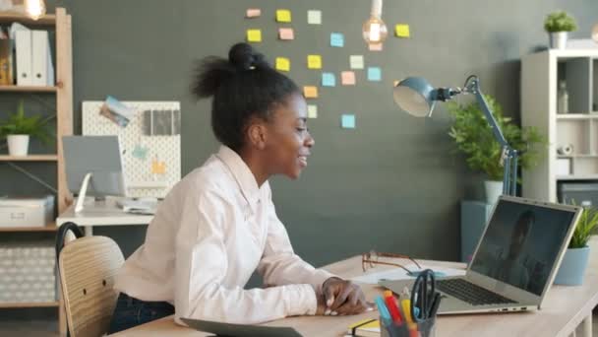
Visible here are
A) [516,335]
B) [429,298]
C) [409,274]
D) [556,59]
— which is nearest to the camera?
[429,298]

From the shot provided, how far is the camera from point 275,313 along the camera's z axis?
1.49 meters

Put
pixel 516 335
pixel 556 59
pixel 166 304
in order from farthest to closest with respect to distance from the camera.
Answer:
pixel 556 59 > pixel 166 304 > pixel 516 335

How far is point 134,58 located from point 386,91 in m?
1.57

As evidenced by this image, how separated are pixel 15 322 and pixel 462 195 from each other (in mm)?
2836

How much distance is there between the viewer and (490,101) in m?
4.34

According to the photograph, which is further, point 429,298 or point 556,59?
point 556,59

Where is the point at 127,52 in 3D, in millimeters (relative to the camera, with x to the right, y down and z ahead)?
(-1031, -694, 4414)

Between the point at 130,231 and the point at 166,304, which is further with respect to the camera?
the point at 130,231

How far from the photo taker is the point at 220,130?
1787mm

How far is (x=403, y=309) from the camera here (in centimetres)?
112

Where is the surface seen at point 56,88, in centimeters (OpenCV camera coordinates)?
(-137, -45, 414)

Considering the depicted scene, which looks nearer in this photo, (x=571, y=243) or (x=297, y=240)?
(x=571, y=243)

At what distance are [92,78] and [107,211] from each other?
0.98m

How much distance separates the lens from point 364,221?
468 cm

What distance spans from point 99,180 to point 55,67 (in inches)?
33.5

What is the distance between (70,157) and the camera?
3846 millimetres

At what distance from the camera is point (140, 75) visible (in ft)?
14.5

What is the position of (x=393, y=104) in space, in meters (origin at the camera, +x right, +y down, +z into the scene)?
(0.60, -0.40, 4.67)

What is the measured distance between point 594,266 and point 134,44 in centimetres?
310

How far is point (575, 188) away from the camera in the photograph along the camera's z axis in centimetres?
437

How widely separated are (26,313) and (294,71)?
7.13ft

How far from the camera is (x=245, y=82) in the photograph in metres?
1.75
